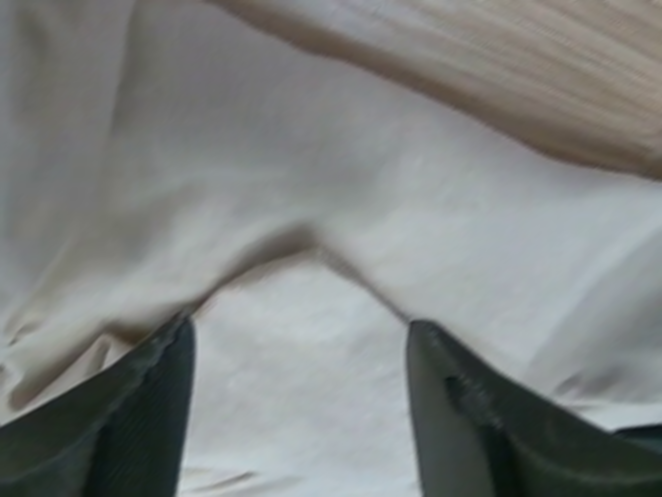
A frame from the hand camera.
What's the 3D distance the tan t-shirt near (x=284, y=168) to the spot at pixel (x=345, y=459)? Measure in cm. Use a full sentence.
The Euclidean distance from the tan t-shirt near (x=284, y=168) to the spot at pixel (x=345, y=459) measures 12.7 cm.
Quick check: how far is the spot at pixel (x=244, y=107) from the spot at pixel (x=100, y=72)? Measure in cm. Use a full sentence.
The spot at pixel (x=244, y=107) and the spot at pixel (x=100, y=72) are 3.0 cm apart.
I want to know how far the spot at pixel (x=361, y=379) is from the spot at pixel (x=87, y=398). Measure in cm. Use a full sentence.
The vector from the spot at pixel (x=361, y=379) to the spot at pixel (x=87, y=398) has a length of 13.0 cm.
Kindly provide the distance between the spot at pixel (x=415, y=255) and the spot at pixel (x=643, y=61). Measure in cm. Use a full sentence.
In the real scene, the spot at pixel (x=415, y=255) and the spot at pixel (x=643, y=61) are separated by 8.1 cm, point to point.
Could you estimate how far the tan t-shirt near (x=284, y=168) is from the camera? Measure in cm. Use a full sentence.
In camera coordinates, the tan t-shirt near (x=284, y=168) has a depth of 15.0 cm.
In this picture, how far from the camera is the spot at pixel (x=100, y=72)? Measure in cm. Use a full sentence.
The spot at pixel (x=100, y=72) is at a depth of 11.7 cm.
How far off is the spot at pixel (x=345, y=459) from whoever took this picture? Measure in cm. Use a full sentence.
The distance between the camera and the spot at pixel (x=345, y=459) comes out to 23.8 cm.
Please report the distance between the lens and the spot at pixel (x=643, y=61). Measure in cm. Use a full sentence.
The z-distance from the camera to the spot at pixel (x=643, y=61) is 18.5 cm.
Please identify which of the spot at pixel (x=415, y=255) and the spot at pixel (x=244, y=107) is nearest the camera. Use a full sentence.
In the depth comparison of the spot at pixel (x=415, y=255) and the spot at pixel (x=244, y=107), the closer one is the spot at pixel (x=244, y=107).
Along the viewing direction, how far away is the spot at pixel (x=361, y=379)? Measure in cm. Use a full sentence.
The camera is separated from the spot at pixel (x=361, y=379) by 21.6 cm.
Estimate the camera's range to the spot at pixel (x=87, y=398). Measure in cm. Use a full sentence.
The camera is separated from the spot at pixel (x=87, y=398) by 9.5 cm.
